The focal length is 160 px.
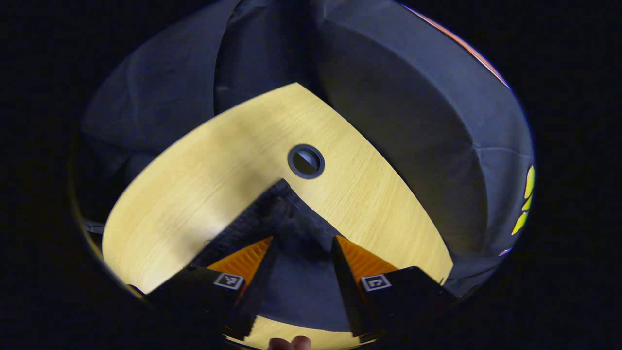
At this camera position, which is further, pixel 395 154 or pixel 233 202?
pixel 395 154

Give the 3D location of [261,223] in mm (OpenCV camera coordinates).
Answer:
(-54, 56, 160)

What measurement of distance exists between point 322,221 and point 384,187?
0.517 ft

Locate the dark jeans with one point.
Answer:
(286, 228)

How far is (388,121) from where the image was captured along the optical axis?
0.220 metres

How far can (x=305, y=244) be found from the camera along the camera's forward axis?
0.550ft

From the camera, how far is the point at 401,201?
0.931 ft

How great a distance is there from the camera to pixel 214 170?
163mm

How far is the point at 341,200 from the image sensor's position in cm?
22.2

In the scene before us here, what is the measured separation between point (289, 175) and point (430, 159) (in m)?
0.245

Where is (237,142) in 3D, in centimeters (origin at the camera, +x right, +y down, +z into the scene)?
(-9.8, -5.6, 18.8)

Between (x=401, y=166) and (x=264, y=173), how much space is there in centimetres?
26.3

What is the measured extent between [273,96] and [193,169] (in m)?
0.197

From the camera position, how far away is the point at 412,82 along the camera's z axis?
0.135 meters

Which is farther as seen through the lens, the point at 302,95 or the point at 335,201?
the point at 302,95

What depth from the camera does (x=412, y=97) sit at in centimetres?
15.6

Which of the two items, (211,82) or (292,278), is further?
(211,82)

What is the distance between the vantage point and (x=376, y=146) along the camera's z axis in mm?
288

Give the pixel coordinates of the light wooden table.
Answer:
(204, 175)
